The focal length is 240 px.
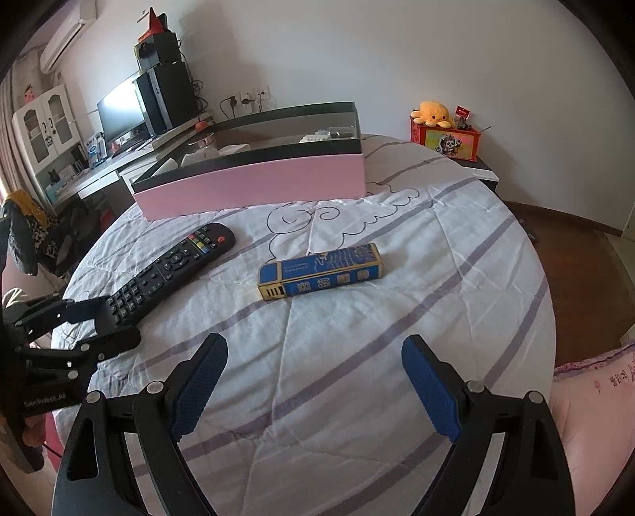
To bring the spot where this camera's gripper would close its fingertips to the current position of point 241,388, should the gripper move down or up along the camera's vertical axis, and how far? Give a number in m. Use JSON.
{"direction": "down", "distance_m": 0.025}

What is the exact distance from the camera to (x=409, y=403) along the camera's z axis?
0.10 m

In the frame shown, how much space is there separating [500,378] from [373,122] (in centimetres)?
129.8

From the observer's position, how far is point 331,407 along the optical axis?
0.334 feet

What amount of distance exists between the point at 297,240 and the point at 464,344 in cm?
13.8

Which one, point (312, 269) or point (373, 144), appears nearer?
point (312, 269)

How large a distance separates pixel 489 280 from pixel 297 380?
0.14 metres

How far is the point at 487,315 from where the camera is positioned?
11.7cm

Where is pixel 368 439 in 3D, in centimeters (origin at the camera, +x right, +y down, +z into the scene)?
(2.5, 7.4, 8.8)

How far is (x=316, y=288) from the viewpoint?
0.495 ft

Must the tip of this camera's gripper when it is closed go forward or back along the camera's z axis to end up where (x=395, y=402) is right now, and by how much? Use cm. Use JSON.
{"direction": "back", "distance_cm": 3.1}

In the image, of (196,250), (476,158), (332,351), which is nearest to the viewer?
(332,351)

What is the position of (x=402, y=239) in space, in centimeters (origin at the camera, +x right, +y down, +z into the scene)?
(6.6, -2.4, 17.0)

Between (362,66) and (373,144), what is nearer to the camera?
(373,144)

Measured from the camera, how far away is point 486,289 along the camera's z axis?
0.13 metres

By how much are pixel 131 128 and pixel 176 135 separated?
0.56 meters

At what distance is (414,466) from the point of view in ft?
0.24

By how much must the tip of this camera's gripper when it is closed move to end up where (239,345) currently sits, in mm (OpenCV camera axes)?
(-43, 6, 4)

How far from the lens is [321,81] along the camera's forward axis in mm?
941

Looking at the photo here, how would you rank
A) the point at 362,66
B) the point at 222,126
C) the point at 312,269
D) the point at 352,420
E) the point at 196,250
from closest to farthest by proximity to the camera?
1. the point at 352,420
2. the point at 312,269
3. the point at 196,250
4. the point at 222,126
5. the point at 362,66

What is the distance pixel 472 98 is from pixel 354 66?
2.084 ft

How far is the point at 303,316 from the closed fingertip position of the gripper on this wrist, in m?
0.02

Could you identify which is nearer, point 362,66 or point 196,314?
point 196,314

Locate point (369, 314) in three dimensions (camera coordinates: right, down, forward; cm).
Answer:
(3.2, 2.4, 13.4)

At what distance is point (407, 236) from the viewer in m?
0.17

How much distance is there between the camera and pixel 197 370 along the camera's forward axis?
82 millimetres

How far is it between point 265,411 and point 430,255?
14.1 centimetres
